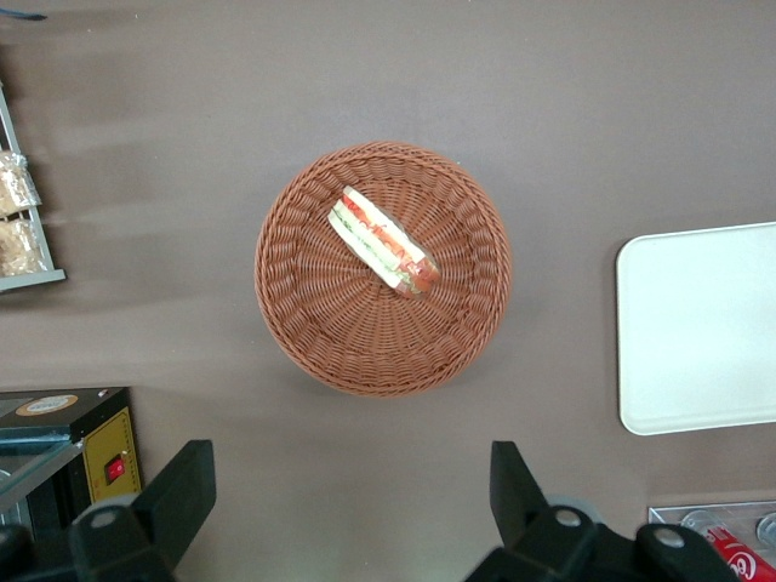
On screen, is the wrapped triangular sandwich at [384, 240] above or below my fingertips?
Above.
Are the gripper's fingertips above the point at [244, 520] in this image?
Yes.
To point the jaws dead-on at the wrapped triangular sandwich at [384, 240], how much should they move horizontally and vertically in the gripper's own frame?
Right by 0.3 in and up by 2.2 in.
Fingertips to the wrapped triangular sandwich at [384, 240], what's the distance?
13.2 in.
